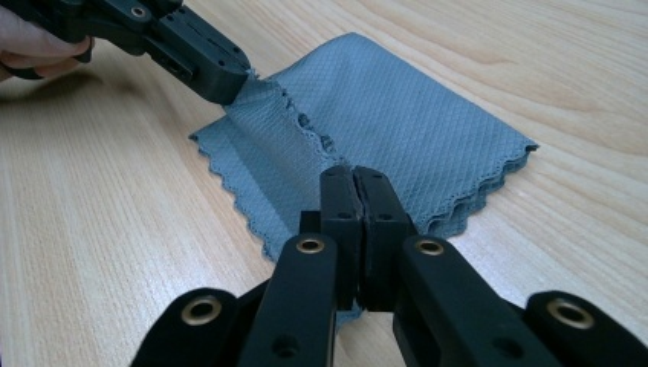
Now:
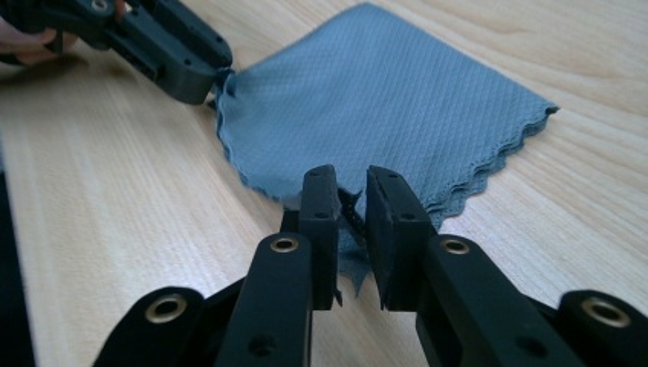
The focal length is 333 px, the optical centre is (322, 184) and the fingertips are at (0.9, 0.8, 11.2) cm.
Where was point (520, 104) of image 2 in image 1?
[501, 140]
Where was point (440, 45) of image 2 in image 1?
[424, 77]
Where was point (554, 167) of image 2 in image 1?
[534, 206]
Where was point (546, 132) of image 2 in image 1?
[527, 168]
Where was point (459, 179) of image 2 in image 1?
[438, 210]
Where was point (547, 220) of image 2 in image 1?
[527, 263]
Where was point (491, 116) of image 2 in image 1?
[472, 151]
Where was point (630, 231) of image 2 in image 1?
[609, 276]
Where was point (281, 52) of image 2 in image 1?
[269, 79]
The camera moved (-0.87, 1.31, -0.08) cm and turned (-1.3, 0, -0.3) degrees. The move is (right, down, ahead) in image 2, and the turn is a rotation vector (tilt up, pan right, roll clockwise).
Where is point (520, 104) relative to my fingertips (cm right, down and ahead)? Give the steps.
Match in image 1: (501, 140)
Lens distortion: small
With the camera's turn undone = (501, 140) rotated by (1.3, 0, 0.3) degrees = (502, 133)
Shift in y = 133 - 104 = 29 px
Pixels from centre = 133 - 184 = -51 px
Depth = (focal length * move down - pixels from centre * move ahead) / shift = (333 * 1.31 - (-51) * (-0.08)) / 29 = (436.23 - 4.08) / 29 = 432.15 / 29 = 14.9 cm
Right of the camera = (x - centre x) * depth / focal length = (520 - 322) * 14.9 / 333 = 8.9 cm
Down from the camera = (y - centre y) * depth / focal length = (104 - 184) * 14.9 / 333 = -3.6 cm
From the fingertips = (right, down, depth) - fingertips = (8.9, -3.6, 14.9) - (0.9, 0.8, 11.2) = (8.0, -4.4, 3.7) cm
Between the fingers? no
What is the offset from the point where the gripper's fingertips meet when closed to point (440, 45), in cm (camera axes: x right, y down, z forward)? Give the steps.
Match in image 1: (424, 77)
Lens distortion: small
With the camera's turn undone = (424, 77) rotated by (1.3, 0, 0.3) degrees = (425, 69)
Shift in y = 69 - 45 = 24 px
Pixels from centre = 69 - 184 = -115 px
Depth = (focal length * move down - pixels from centre * move ahead) / shift = (333 * 1.31 - (-115) * (-0.08)) / 24 = (436.23 - 9.2) / 24 = 427.03 / 24 = 17.8 cm
Right of the camera = (x - centre x) * depth / focal length = (440 - 322) * 17.8 / 333 = 6.3 cm
Down from the camera = (y - centre y) * depth / focal length = (45 - 184) * 17.8 / 333 = -7.4 cm
From the fingertips = (right, down, depth) - fingertips = (6.3, -7.4, 17.8) - (0.9, 0.8, 11.2) = (5.4, -8.2, 6.6) cm
Between the fingers? no
